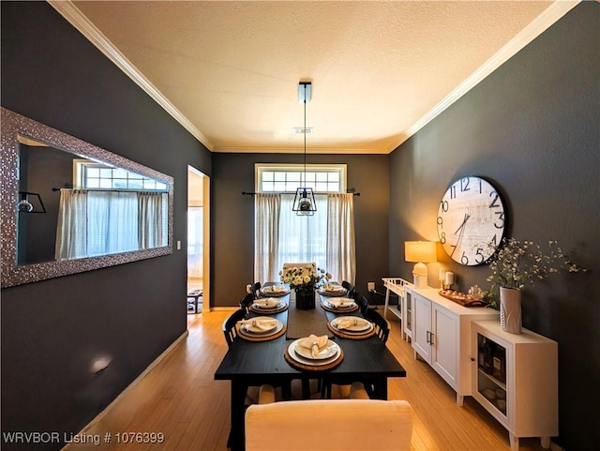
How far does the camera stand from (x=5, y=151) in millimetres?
1221

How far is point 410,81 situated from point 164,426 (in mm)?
3523

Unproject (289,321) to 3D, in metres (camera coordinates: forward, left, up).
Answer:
(1.98, 0.08, -0.75)

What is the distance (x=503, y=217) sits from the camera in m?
2.01

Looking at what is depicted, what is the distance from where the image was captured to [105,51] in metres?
1.88

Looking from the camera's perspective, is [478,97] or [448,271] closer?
[478,97]

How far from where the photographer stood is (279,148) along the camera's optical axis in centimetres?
436

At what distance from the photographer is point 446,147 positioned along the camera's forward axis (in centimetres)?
283

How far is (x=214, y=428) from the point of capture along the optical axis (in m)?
1.82

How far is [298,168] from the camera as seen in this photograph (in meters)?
4.48

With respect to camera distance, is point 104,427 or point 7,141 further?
point 104,427

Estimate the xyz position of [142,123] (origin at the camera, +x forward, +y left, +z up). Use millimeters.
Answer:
(2395, 1490, 970)

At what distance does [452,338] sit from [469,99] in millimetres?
2215

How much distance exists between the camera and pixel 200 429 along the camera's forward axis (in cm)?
181

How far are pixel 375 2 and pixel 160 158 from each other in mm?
2378

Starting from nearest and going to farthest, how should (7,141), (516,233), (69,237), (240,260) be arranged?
(7,141)
(69,237)
(516,233)
(240,260)

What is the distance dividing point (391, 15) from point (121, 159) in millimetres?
2222

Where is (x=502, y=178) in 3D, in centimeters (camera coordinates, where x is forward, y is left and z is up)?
(205, -165, 38)

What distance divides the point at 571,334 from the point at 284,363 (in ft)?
5.73

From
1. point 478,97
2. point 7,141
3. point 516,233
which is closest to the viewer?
point 7,141

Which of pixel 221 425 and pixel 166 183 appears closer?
pixel 221 425

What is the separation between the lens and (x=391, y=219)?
4395 mm

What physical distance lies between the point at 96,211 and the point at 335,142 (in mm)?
3325
